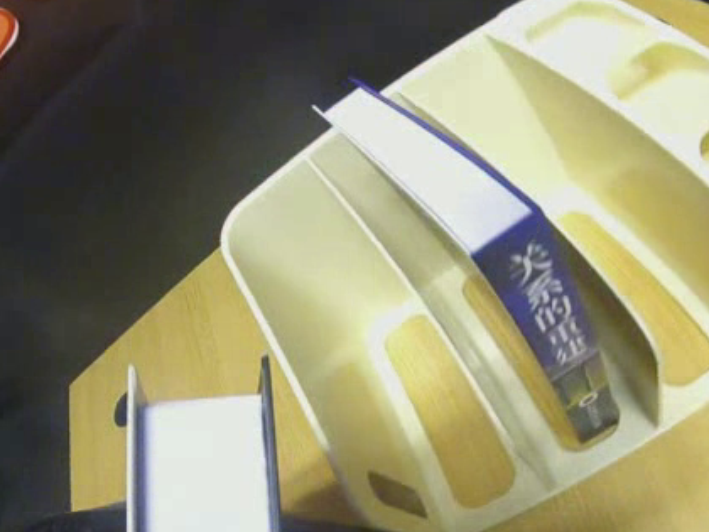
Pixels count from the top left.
The spot at (620, 402) appears at a camera distance of 338 millimetres.
The blue-spined book seen at (524, 272) appears at a camera distance of 207 millimetres.
The spot at (514, 514) appears at a camera distance of 330 millimetres.
The spot at (623, 370) appears at a camera distance of 346 millimetres.
The spot at (422, 105) appears at a camera distance of 352 millimetres.
The spot at (198, 200) appears at a camera distance of 625 millimetres.
The blue-spined book seen at (524, 272) lies at a distance from the spot at (198, 200) of about 494 millimetres.
The picture puts the spot at (382, 439) at a depth of 372 millimetres.
